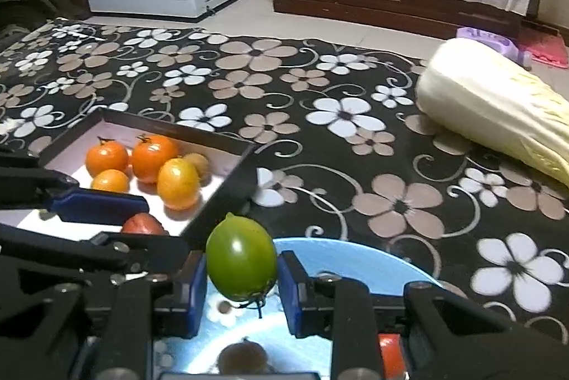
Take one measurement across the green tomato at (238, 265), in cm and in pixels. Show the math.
Physical span ~ 2.9 cm
Opposite edges: (221, 295), (262, 226)
Apparent span = sqrt((262 - 221)**2 + (295 - 226)**2) = 80 px
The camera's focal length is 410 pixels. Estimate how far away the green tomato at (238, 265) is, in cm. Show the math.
Depth = focal length * physical span / apparent span = 410 * 2.9 / 80 = 14.9 cm
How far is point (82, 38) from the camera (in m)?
0.677
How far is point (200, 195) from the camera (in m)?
0.329
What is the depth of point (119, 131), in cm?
38.5
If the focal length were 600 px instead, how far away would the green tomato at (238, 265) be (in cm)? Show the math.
Depth = focal length * physical span / apparent span = 600 * 2.9 / 80 = 21.8 cm
